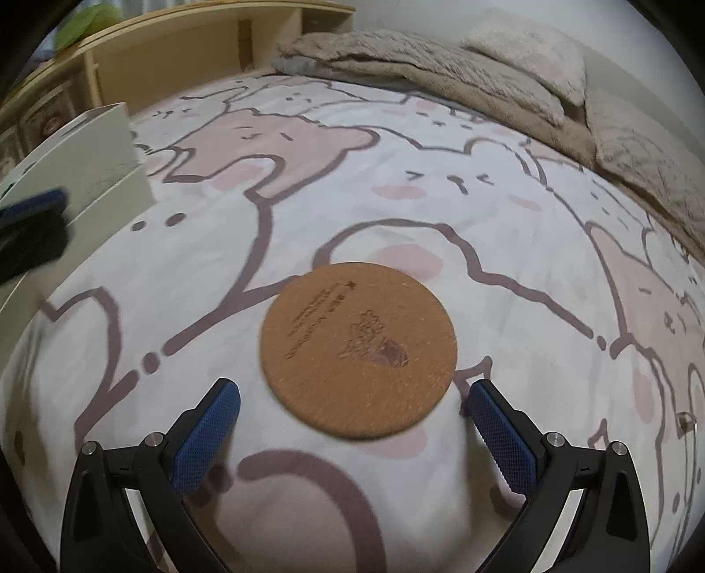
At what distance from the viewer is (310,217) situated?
0.196 meters

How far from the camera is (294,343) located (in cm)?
12.3

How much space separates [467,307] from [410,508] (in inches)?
4.39

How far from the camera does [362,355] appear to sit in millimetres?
121

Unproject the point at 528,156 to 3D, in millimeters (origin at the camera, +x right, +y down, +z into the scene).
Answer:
(284, -240, 330)

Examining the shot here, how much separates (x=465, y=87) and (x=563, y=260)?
547 mm

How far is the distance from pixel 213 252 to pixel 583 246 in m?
0.335

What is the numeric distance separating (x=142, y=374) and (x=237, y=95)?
634mm

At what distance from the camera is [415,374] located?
11.6 cm

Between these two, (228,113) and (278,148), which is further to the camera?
(228,113)

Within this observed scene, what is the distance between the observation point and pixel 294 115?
1.197 ft

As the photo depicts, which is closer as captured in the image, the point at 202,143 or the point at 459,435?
the point at 459,435

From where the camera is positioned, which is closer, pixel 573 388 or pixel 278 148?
pixel 573 388

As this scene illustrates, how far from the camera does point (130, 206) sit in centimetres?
18.6

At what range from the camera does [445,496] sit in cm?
8.9

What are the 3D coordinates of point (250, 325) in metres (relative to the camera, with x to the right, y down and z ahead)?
(-0.055, 0.012, 0.137)

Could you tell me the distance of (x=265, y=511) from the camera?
3.23 inches
